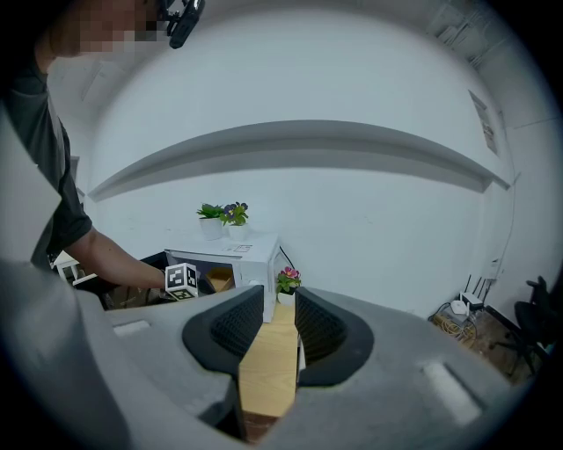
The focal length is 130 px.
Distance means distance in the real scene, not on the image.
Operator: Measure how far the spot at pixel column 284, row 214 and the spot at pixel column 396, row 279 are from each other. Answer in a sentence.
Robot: Taking depth into account, the spot at pixel column 284, row 214 and the spot at pixel column 396, row 279 are 81.0 cm apart.
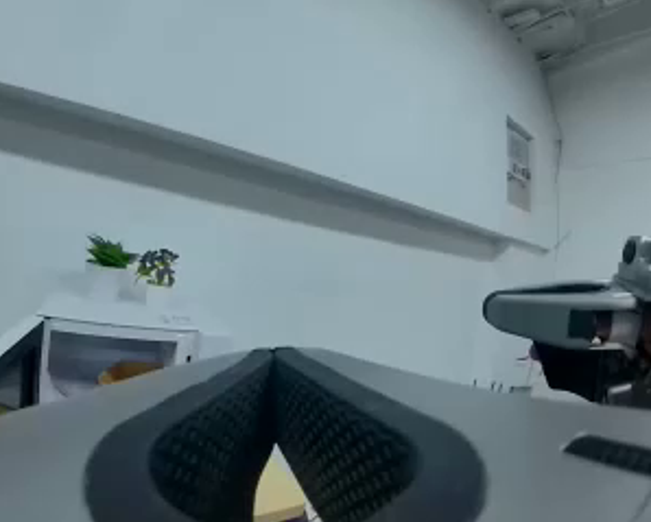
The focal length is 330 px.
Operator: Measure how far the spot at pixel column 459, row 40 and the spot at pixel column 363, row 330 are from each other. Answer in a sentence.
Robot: Taking depth into account, the spot at pixel column 459, row 40 and the spot at pixel column 363, row 330 are 165.5 cm apart.
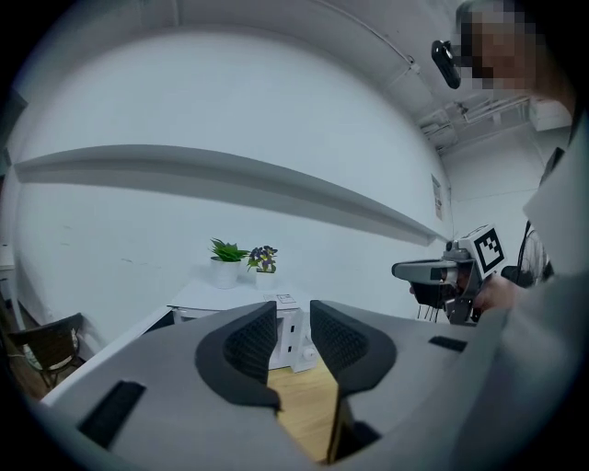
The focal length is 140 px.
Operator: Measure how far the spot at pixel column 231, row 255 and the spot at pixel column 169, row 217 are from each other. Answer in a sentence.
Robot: Taking depth into account, the spot at pixel column 231, row 255 and the spot at pixel column 169, row 217 are 38.6 cm apart.
